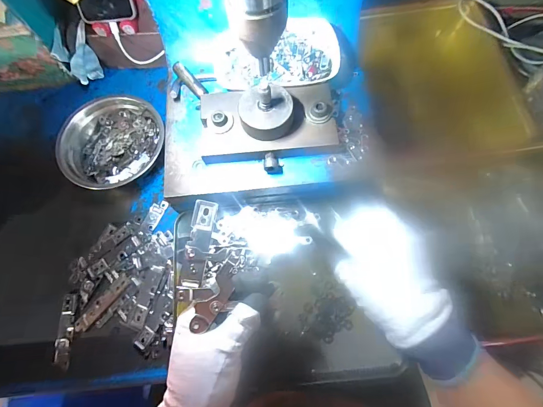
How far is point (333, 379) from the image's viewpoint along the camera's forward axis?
12.97 inches

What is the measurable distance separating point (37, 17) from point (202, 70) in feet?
0.796

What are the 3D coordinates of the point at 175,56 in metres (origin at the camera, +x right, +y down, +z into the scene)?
(-0.122, -0.187, 0.392)

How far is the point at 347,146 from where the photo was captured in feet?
1.140

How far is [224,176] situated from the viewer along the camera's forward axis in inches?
14.03

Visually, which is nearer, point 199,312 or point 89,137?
point 199,312

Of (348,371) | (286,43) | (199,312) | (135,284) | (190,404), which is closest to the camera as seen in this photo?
(190,404)

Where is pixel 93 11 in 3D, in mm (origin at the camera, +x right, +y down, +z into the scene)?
(-248, -268, 431)

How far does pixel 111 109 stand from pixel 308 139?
1.047ft

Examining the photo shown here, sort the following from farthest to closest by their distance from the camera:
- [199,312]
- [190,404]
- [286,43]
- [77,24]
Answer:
[77,24], [286,43], [199,312], [190,404]

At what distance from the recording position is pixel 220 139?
0.339 meters

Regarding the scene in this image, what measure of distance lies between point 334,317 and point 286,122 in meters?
0.221

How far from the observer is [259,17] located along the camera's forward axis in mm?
212

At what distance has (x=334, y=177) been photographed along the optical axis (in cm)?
35.0

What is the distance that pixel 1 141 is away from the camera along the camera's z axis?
0.520 meters

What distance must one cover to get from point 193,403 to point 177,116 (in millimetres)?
295

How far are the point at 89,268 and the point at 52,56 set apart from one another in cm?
31.5

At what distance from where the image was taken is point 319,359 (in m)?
0.335

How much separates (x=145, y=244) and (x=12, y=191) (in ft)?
0.967

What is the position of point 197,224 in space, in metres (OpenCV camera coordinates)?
(-0.067, 0.019, 0.276)

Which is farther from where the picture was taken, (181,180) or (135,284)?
(135,284)

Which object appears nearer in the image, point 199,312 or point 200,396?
point 200,396

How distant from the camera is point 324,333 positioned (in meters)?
0.342
